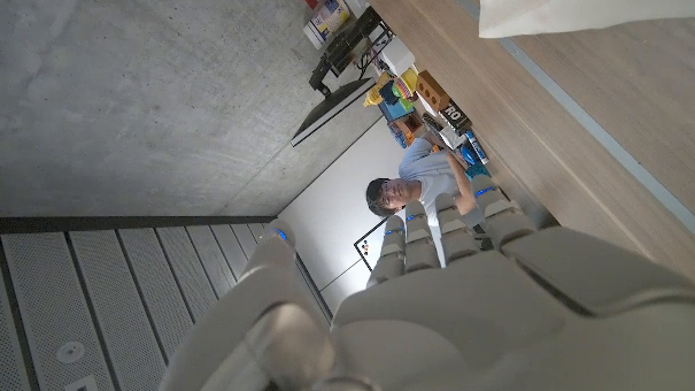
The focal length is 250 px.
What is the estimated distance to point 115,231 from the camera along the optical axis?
1.37 metres

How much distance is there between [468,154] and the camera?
2.676 ft

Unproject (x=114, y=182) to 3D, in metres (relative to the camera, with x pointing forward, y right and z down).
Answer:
(1.239, -1.124, -0.056)

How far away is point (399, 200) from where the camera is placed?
1.40 m

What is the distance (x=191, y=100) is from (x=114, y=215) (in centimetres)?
78.6

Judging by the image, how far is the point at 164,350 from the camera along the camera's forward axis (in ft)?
3.94

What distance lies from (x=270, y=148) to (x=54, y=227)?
109.8 centimetres

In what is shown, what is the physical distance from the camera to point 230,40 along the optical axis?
107.8 cm

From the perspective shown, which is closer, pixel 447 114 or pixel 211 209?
pixel 447 114

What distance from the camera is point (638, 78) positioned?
17.9 cm

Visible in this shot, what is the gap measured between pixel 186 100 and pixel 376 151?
1611 mm

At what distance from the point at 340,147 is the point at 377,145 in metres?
0.35

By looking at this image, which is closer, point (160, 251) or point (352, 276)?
point (160, 251)

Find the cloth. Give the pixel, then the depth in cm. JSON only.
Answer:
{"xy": [578, 8], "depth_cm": 16.2}

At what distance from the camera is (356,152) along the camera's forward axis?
2.49m

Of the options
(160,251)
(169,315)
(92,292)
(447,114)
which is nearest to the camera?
(447,114)

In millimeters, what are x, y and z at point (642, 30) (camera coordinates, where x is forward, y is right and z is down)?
(159, 182, -93)

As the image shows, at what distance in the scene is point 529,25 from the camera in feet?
0.67
